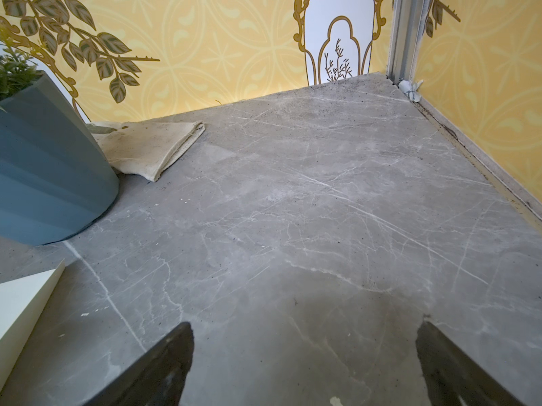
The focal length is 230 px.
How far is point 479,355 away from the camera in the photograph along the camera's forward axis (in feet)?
0.415

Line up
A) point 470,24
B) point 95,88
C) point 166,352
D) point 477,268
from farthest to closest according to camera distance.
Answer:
point 95,88 → point 470,24 → point 477,268 → point 166,352

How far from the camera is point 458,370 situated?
0.063 meters

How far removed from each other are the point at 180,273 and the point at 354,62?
435mm

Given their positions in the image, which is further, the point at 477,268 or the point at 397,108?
the point at 397,108

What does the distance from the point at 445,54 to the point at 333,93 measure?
0.580 feet

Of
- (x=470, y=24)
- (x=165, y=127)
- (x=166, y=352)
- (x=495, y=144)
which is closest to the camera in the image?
(x=166, y=352)

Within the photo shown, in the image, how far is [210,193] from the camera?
11.23 inches

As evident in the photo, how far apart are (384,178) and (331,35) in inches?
11.48

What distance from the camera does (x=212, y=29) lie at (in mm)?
407

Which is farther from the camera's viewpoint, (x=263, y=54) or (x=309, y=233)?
(x=263, y=54)

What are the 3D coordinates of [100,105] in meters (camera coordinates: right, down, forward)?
(-0.332, -0.180, 0.500)

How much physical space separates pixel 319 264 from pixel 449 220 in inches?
4.99

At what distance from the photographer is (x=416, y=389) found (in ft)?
0.409

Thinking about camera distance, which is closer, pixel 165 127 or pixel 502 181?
pixel 502 181

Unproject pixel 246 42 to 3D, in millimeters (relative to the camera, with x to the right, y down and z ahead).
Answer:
(-39, -263, 410)

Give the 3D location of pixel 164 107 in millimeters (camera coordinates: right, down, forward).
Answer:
(-209, -180, 492)

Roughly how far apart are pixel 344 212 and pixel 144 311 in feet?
0.633

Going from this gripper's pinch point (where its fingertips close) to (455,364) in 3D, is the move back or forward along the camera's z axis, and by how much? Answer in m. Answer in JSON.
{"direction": "back", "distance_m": 0.030}

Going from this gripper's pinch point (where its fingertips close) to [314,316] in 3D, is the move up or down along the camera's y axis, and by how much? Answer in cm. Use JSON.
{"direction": "down", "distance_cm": 2.8}

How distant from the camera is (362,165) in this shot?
26.2 cm

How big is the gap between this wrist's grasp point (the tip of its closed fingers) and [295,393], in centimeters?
7.5

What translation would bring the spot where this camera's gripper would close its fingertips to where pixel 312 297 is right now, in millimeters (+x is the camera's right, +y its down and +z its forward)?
(20, 18, 82)

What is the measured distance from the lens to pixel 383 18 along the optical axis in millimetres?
368

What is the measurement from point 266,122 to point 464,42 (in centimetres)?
30.2

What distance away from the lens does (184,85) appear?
1.536 ft

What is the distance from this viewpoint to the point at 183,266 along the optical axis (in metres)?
0.224
